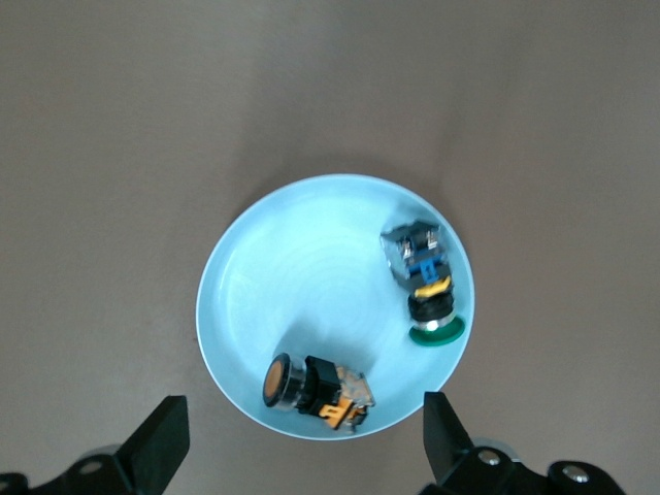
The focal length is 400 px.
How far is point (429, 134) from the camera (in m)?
0.264
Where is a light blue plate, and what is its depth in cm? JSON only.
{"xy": [299, 283], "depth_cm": 27.2}
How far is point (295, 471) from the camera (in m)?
0.306
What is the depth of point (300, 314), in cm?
27.7
